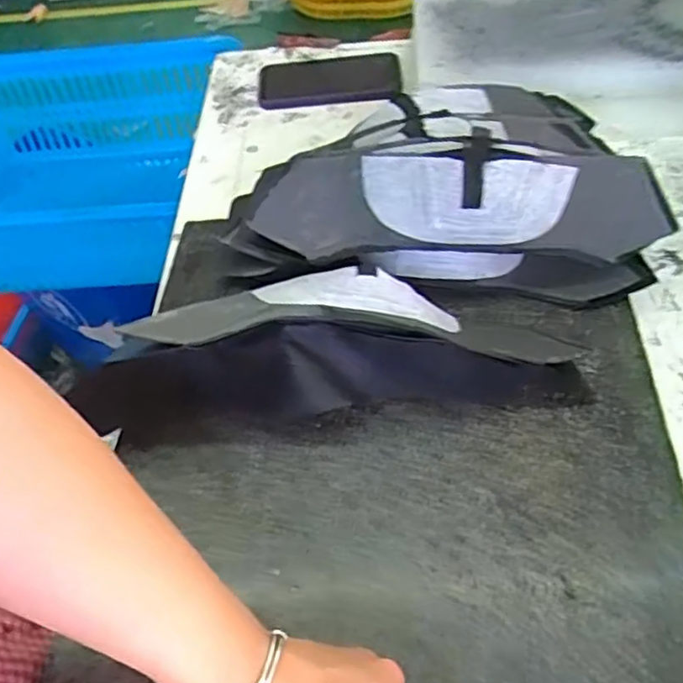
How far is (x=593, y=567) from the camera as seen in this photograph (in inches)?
15.36

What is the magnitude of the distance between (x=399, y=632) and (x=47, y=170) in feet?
3.358

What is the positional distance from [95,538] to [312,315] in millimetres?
197

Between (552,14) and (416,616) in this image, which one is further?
(552,14)

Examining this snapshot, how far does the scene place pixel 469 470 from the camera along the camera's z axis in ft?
1.422

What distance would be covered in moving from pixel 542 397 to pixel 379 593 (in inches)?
6.94

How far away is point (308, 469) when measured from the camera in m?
0.443

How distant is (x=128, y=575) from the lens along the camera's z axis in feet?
0.908

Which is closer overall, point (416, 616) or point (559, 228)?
point (416, 616)

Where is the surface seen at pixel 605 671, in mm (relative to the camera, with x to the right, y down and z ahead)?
(146, 183, 357)

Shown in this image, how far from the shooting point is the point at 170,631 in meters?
0.277

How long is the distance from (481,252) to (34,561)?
13.89 inches

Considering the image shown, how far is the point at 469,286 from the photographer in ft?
1.670

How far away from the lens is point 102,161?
1110mm

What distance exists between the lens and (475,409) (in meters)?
0.459

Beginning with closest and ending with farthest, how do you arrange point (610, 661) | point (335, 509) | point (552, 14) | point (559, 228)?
point (610, 661) < point (335, 509) < point (559, 228) < point (552, 14)

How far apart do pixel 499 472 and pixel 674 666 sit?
14.2 cm

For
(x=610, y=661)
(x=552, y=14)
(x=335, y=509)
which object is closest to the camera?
(x=610, y=661)

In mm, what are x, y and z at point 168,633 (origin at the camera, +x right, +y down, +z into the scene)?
(-75, 127, 277)

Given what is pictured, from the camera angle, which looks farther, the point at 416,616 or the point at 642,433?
the point at 642,433

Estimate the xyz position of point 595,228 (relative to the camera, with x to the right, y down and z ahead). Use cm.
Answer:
(18.4, -8.2, 47.8)

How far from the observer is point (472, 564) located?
0.397 m

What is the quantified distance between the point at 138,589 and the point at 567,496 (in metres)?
0.271
